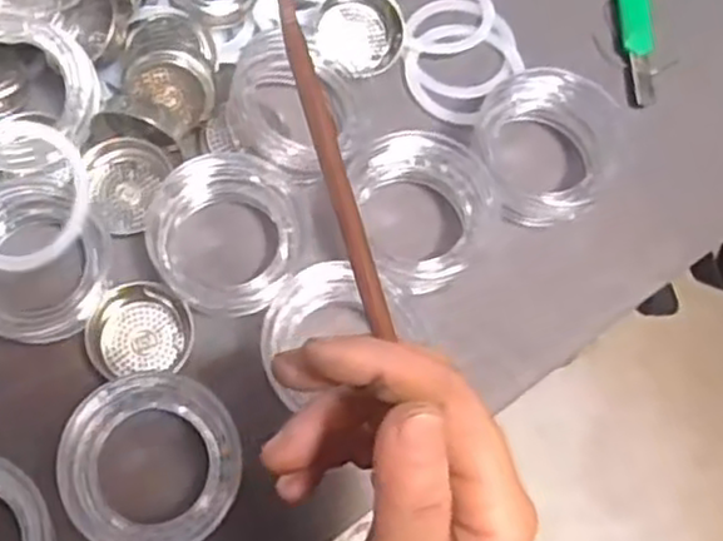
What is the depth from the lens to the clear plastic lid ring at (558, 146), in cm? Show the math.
Edges: (547, 66), (547, 226)
True size across the view ≈ 7.4 cm
Size in the image = 226 − 66 = 160 px
Focal length ≈ 850 px
Distance from the camera = focal length × true size ÷ size in the image = 850 × 7.4 ÷ 160 = 39.3 cm
